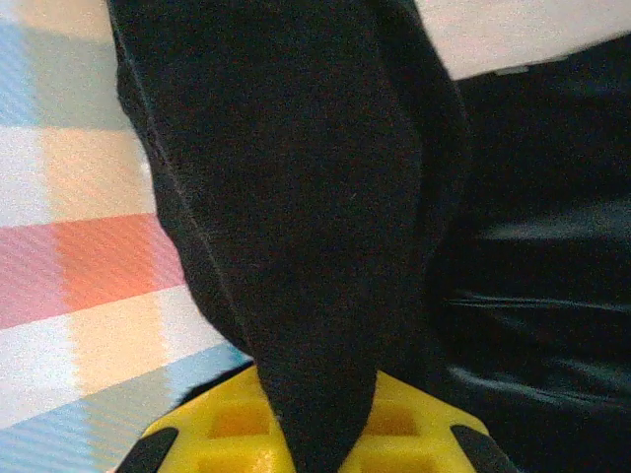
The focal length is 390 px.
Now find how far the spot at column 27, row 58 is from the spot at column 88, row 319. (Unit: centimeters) I'd say 24.3 cm.
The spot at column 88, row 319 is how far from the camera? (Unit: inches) The spot at column 88, row 319 sits about 14.8 in away.
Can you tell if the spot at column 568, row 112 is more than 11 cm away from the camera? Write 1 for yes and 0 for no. 1
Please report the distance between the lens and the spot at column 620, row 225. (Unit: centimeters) Its depth is about 18.4 cm.
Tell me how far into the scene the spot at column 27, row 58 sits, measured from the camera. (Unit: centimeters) It's about 33.6 cm away.
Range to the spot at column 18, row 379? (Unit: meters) About 0.337 m from the camera.
